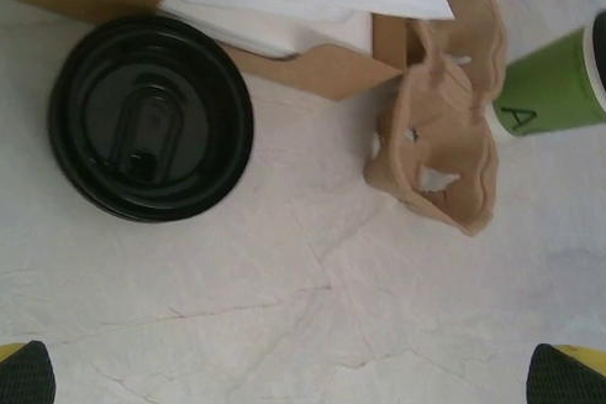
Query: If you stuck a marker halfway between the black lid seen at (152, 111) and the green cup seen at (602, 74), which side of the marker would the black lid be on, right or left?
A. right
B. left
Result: B. left
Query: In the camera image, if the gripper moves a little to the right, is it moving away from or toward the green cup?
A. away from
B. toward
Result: B. toward
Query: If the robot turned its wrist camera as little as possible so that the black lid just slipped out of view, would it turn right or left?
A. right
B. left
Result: A. right
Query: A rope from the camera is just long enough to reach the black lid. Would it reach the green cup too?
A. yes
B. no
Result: B. no
